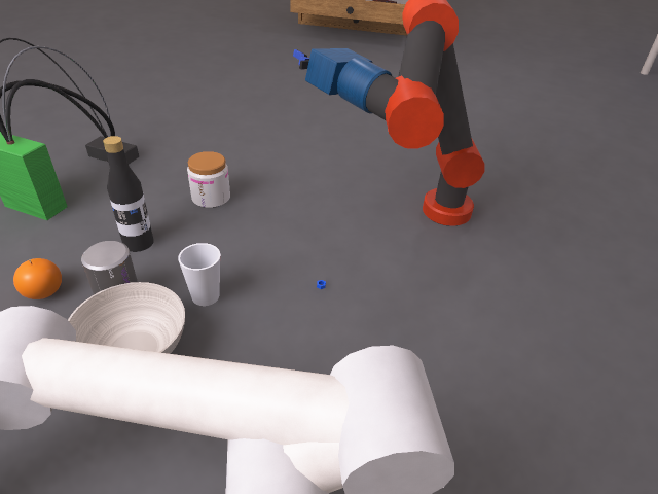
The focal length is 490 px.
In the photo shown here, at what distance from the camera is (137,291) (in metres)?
0.83

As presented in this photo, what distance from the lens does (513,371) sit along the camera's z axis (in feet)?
2.64

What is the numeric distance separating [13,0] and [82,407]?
254.1 centimetres

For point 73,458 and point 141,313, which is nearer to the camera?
point 73,458

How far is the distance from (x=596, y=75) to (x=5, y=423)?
2.13 m

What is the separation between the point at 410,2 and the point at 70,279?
802 mm

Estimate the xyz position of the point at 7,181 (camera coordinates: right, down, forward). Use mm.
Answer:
(-664, -135, 1015)

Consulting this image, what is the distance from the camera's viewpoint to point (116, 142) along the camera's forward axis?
85.5 cm

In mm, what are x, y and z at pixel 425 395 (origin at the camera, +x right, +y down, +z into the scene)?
(85, 131, 434)

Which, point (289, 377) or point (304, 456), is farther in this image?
point (289, 377)

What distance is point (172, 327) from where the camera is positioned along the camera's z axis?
81.2 cm

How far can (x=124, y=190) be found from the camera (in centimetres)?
89.7

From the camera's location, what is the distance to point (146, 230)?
97.2 cm

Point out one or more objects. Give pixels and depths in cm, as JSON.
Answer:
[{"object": "bottle", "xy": [126, 199], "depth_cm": 90.6}, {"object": "bowl", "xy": [132, 318], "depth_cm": 83.2}, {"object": "jar", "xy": [209, 179], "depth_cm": 105.9}, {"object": "can", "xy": [108, 266], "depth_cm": 79.1}]

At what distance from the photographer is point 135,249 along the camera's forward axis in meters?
0.98

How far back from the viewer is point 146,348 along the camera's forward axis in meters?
0.80

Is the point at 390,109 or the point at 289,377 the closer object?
the point at 289,377

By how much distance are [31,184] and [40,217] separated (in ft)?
0.28
